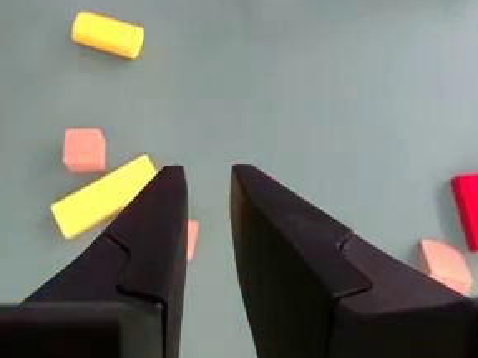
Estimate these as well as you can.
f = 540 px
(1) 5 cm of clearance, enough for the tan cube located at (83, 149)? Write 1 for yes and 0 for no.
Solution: 1
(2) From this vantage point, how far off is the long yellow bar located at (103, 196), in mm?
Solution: Around 439 mm.
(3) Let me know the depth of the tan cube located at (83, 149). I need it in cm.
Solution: The tan cube located at (83, 149) sits about 44.6 cm away.
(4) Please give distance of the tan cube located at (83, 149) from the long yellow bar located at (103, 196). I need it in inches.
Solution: About 1.6 in.
